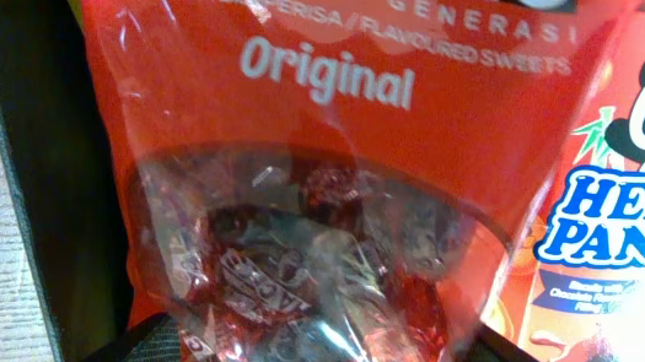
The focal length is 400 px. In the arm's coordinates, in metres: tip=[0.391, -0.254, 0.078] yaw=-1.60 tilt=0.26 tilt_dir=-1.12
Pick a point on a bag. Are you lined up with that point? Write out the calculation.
Bag: pixel (338, 107)
Where the gripper would land: (305, 335)
Offset right in the image ≈ 0.003 m
Offset up in the image ≈ 0.054 m
Image right, in the arm's axes = (cos(yaw), sin(yaw)) = (cos(-1.60), sin(-1.60)) = (-0.029, -1.000)
Image up, in the arm's axes = (-sin(yaw), cos(yaw)) = (1.000, -0.029)
Move = offset right * image right + offset up * image up = 0.003 * (-0.029, -1.000) + 0.054 * (1.000, -0.029) = (0.054, -0.005) m
Target = tip + move = (0.391, -0.254) + (0.054, -0.005) = (0.445, -0.259) m
Length of the move = sqrt(0.054^2 + (-0.005)^2) = 0.054 m
Lined up (within 0.02 m)? 0.054 >= 0.02, so no
